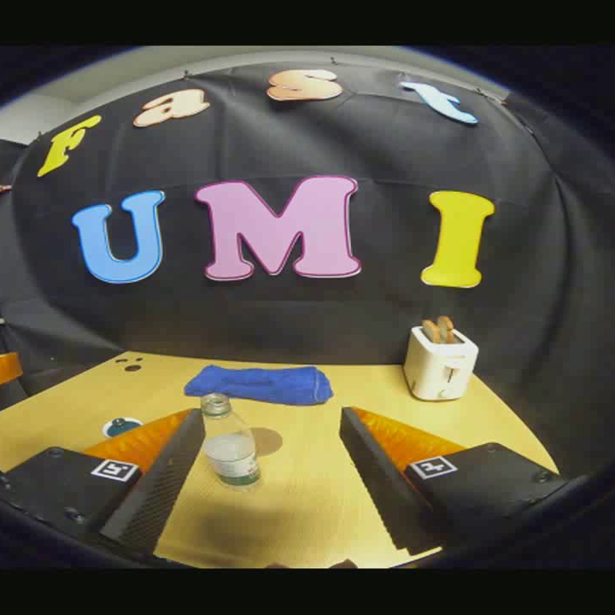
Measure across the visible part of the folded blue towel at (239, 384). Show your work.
Physical size ≈ 34.8 cm
Edge pixels: (187, 384), (331, 386)
Size in pixels = √((331 − 187)² + (386 − 384)²) = 144 px
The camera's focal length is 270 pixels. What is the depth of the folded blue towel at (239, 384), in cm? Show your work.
Depth = focal length × physical size ÷ size in pixels = 270 × 34.8 ÷ 144 = 65.2 cm
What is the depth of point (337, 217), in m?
0.579
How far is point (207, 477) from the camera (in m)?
0.336
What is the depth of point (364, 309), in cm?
65.8
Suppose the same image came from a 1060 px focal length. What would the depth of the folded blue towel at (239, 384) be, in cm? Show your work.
Depth = focal length × physical size ÷ size in pixels = 1060 × 34.8 ÷ 144 = 256.2 cm
